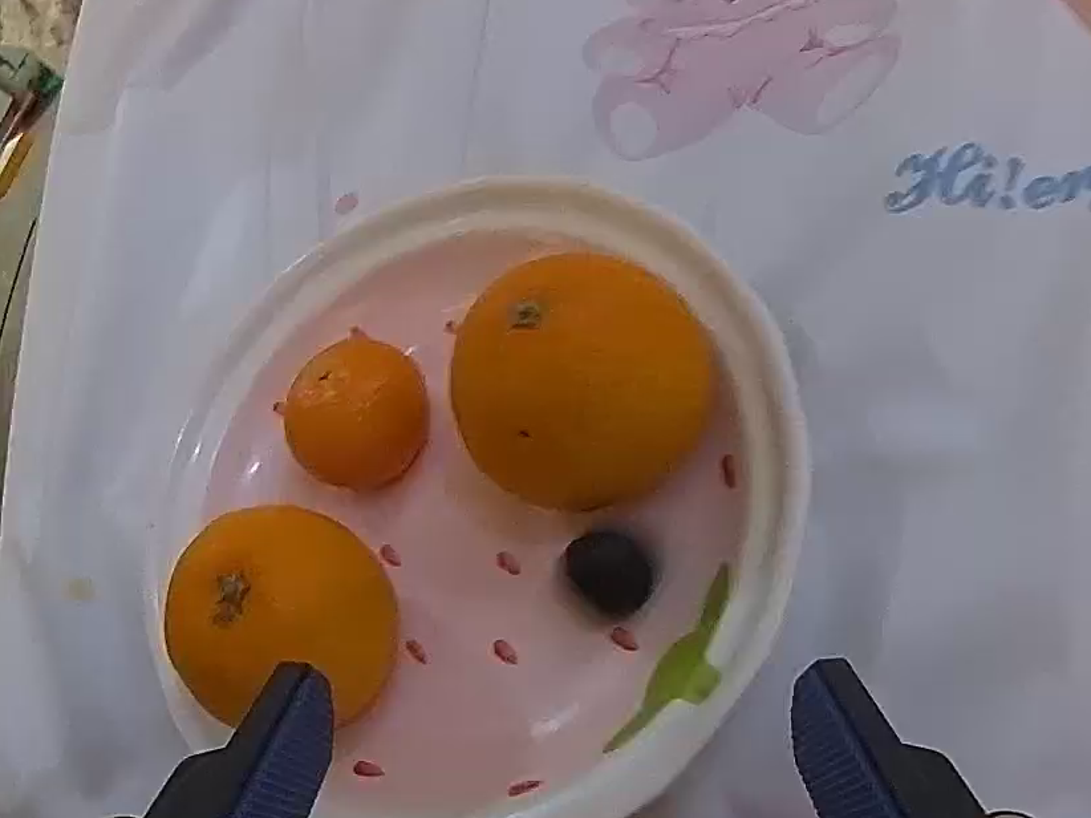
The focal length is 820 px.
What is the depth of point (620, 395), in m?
0.179
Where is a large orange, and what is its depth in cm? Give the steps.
Position in the image: (580, 363)
Endpoints: (453, 358), (710, 405)
Apparent size = √((710 − 453)² + (405 − 358)²) = 261 px
Actual size ≈ 6.2 cm
Depth = focal length × actual size / apparent size = 820 × 6.2 / 261 = 19.5 cm
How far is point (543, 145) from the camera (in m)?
0.264
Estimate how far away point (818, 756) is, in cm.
10.2
